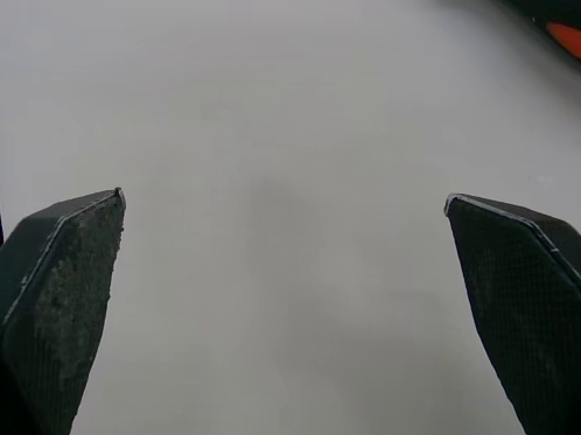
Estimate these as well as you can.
[request] What's the z-distance of pixel (539,32) from the camera in centimetres?
[reply] 15.6
[request] what depth is pixel (482,222) at
Report lengths in centimetres.
[reply] 8.6
[request] Estimate the real-world distance between pixel (539,32) and pixel (64,353). Report lengths in centimetres.
[reply] 16.8
[request] Report the depth value at pixel (543,62). Report lengths in centimetres.
[reply] 15.1
[request] Calculate the distance from pixel (482,222) to pixel (43,300). Report lengths in centimetres.
[reply] 7.4
[request] What's the depth to pixel (65,264) in centimetres?
[reply] 6.5
[request] Quick check: how far is pixel (41,212) from pixel (543,62) in centimetres?
[reply] 15.3
